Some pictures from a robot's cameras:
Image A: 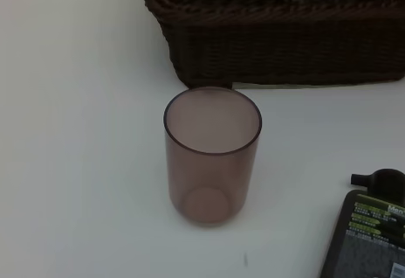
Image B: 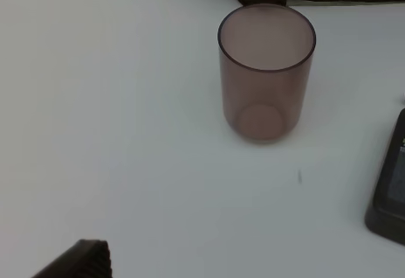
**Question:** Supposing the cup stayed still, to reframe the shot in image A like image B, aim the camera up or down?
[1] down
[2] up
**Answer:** [1] down

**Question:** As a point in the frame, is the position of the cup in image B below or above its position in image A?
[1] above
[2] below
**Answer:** [1] above

